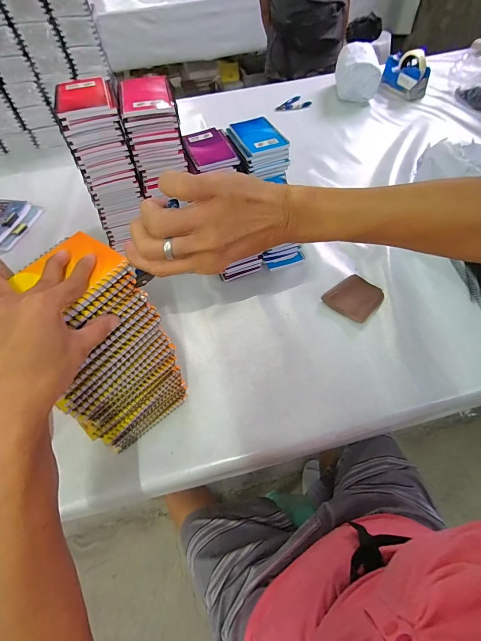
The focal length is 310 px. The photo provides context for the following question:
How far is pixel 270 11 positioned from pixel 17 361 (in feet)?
6.90

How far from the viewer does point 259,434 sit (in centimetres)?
48.5

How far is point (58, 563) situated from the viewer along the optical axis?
0.22m

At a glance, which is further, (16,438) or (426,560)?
(426,560)

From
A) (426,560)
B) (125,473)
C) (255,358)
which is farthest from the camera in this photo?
(255,358)

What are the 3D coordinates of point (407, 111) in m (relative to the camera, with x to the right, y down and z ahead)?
(0.570, -0.713, 1.062)

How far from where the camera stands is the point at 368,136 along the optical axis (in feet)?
3.23

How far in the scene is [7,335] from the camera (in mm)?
213

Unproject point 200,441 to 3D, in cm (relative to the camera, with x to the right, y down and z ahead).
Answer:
(-6.2, 18.8, 48.1)

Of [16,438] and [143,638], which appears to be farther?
[143,638]

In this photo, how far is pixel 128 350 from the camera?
1.128 ft

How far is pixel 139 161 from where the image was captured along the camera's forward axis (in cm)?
58.6

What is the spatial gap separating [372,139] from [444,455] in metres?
1.22

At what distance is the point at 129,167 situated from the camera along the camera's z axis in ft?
1.95

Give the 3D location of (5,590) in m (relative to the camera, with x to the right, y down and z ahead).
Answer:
(-0.153, 0.176, 0.203)

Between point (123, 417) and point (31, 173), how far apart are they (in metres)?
1.03

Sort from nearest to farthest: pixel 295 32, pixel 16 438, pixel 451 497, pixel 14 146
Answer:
1. pixel 16 438
2. pixel 14 146
3. pixel 451 497
4. pixel 295 32

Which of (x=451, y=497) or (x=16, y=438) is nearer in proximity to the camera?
(x=16, y=438)

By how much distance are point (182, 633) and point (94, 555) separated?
401mm

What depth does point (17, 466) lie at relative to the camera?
0.20 m

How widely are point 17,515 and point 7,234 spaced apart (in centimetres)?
77.9

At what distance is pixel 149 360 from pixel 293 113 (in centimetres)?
108.6

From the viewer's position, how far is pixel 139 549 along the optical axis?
114.3 centimetres
